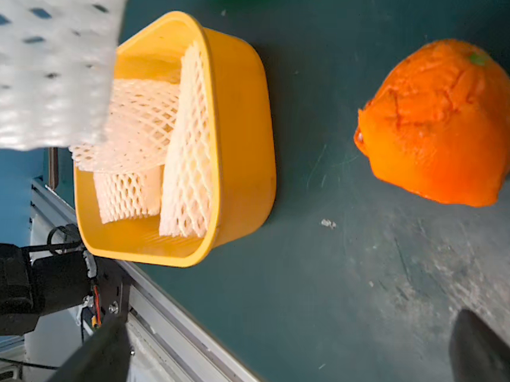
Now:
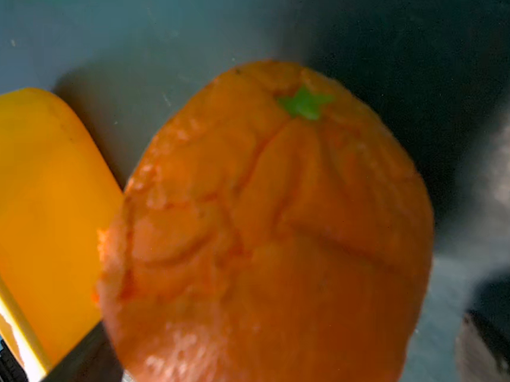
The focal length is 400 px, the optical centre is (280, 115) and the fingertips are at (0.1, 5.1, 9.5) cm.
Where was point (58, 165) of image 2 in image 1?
[250, 82]
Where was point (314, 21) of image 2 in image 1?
[487, 20]
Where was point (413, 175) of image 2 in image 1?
out of view
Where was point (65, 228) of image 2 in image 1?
[245, 119]
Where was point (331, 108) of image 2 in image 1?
[488, 63]
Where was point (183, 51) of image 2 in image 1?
[388, 29]
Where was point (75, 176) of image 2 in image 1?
[256, 94]
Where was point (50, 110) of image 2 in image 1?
[253, 53]
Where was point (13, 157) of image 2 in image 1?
[235, 64]
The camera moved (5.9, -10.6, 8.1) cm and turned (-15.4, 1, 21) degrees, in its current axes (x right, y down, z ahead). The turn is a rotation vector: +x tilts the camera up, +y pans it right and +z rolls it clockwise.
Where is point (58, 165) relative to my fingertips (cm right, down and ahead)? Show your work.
In image 1: (250, 82)
Lens distortion: small
Corrected for the turn = (250, 82) rotated by (15.4, -1, -21) degrees = (210, -14)
Shift in y = -14 - 165 = -179 px
Pixels from centre = -14 - 115 = -129 px
Depth = (focal length × move down - pixels from centre × move ahead) / shift = (400 × (-10.6) - (-129) × 8.1) / (-179) = (-4240 - (-1044.9)) / (-179) = -3195.1 / (-179) = 17.8 cm
Right of the camera ≈ -9.9 cm
Down from the camera ≈ 2.1 cm
Offset = (right, down, depth) - fingertips = (-9.9, 2.1, 17.8) - (0.1, 5.1, 9.5) = (-10.0, -3.0, 8.3) cm
Between the fingers? no
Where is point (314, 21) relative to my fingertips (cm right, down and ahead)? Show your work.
In image 1: (487, 20)
Lens distortion: small
Corrected for the turn = (487, 20) rotated by (15.4, -1, -21) degrees = (431, -181)
Shift in y = -181 - 21 = -202 px
Pixels from centre = -181 - 115 = -296 px
Depth = (focal length × move down - pixels from centre × move ahead) / shift = (400 × (-10.6) - (-296) × 8.1) / (-202) = (-4240 - (-2397.6)) / (-202) = -1842.4 / (-202) = 9.1 cm
Right of the camera = (x - centre x) × depth / focal length = (314 - 280) × 9.1 / 400 = 0.8 cm
Down from the camera = (y - centre y) × depth / focal length = (21 - 115) × 9.1 / 400 = -2.1 cm
Offset = (right, down, depth) - fingertips = (0.8, -2.1, 9.1) - (0.1, 5.1, 9.5) = (0.7, -7.2, -0.4) cm
Between the fingers? no
